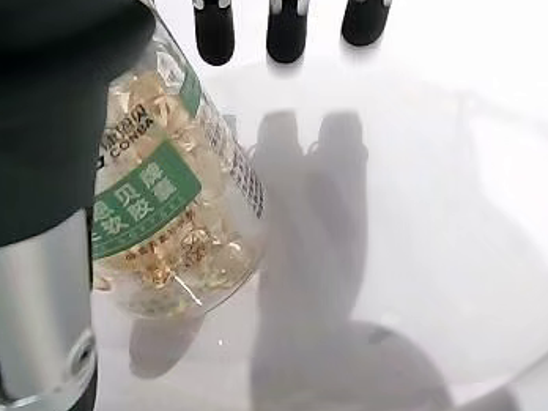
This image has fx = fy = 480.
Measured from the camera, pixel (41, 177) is 5.8 centimetres away.
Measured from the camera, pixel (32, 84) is 5.0 centimetres away.
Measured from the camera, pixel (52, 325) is 7.0 centimetres away.
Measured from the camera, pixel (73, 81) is 5.3 centimetres away.
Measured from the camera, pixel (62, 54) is 5.1 centimetres away.
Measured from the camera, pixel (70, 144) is 5.8 centimetres away.
